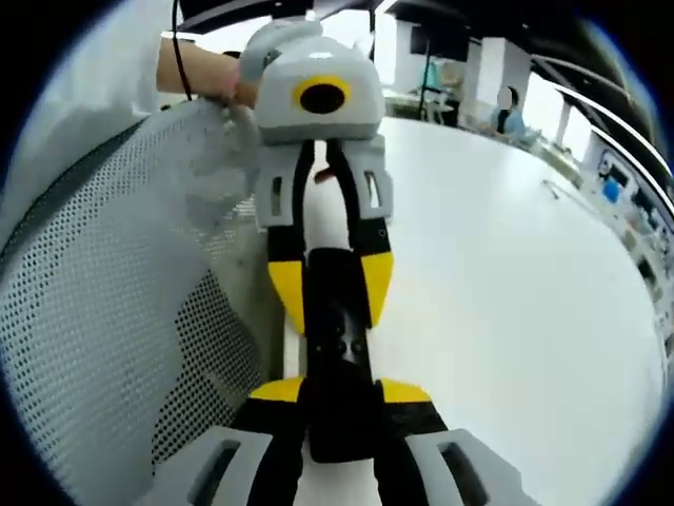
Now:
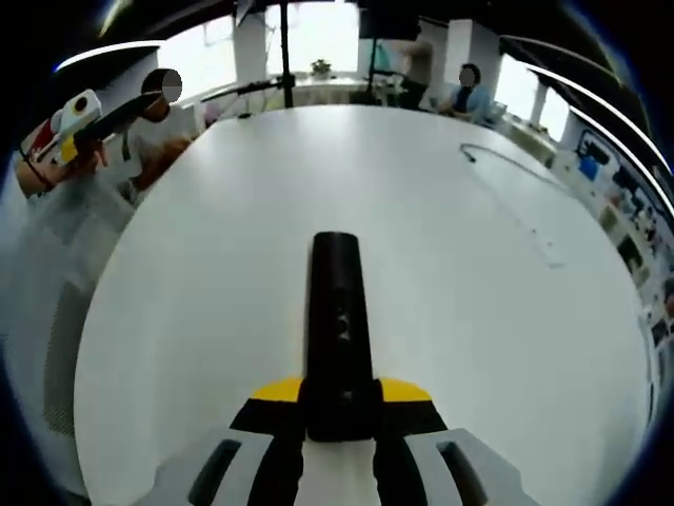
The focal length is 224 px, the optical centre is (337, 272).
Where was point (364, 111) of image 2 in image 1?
[452, 132]
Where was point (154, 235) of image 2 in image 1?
hidden
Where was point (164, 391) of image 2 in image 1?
[491, 382]
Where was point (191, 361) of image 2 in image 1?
[504, 344]
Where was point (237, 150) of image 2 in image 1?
hidden
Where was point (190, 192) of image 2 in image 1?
hidden
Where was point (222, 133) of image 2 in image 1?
hidden
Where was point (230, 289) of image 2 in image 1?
[501, 282]
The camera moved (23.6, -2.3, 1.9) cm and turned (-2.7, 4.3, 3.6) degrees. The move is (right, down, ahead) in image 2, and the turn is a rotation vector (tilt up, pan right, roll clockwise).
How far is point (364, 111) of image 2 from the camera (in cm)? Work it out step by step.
Same point in image 1: (452, 132)
Lens distortion: too large to triangulate
Estimated depth ≈ 57.5 cm
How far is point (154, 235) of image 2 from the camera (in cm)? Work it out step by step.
Same point in image 1: hidden, so can't triangulate
Estimated depth ≈ 21.3 cm
